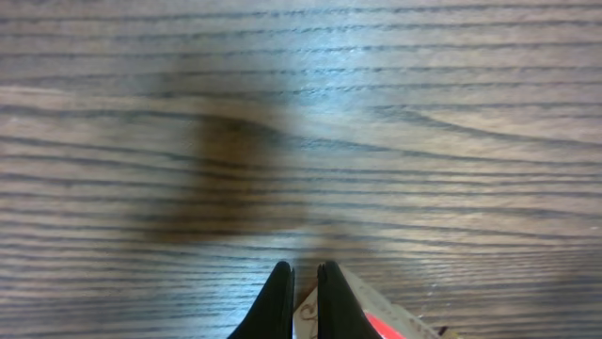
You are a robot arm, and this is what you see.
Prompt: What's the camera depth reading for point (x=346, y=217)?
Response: I'd say 11.8 centimetres.

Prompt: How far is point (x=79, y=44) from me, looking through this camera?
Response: About 9.6 centimetres.

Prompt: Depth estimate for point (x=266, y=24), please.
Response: Roughly 10.2 centimetres.

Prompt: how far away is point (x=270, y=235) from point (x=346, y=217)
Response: Straight line: 3.0 centimetres.

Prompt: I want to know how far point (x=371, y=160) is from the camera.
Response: Its depth is about 11.6 centimetres.

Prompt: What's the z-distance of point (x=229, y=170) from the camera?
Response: Estimated at 10.9 centimetres.

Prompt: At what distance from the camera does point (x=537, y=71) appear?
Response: Around 11.9 centimetres.

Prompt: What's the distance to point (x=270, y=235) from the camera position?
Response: Somewhere near 11.5 centimetres.

